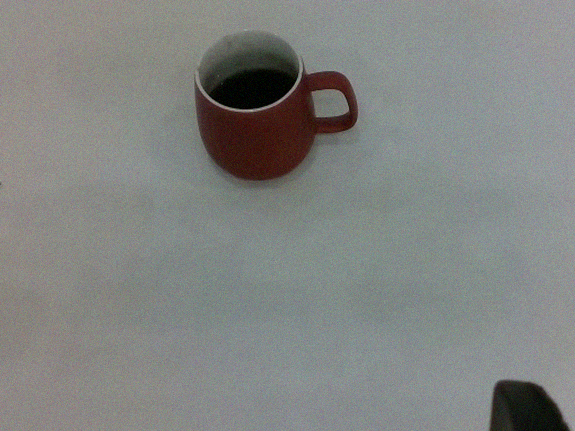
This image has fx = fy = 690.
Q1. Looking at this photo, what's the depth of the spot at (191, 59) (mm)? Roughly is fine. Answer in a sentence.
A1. That's 643 millimeters.

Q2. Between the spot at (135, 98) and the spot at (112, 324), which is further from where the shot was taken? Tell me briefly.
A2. Farther: the spot at (135, 98)

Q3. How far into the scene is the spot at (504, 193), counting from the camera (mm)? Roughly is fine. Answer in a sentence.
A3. It's about 549 millimeters away.

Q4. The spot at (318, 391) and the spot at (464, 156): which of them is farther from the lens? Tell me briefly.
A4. The spot at (464, 156), by depth.

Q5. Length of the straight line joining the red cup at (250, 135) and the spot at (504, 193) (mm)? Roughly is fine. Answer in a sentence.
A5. I get 209 millimeters.

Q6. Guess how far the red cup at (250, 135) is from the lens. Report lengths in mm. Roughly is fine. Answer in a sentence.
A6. The red cup at (250, 135) sits about 514 millimeters away.

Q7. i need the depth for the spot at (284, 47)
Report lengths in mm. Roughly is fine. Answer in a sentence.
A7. I'd estimate 519 millimeters.

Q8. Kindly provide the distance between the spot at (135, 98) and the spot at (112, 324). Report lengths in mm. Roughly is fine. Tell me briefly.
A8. 216 millimeters or so.

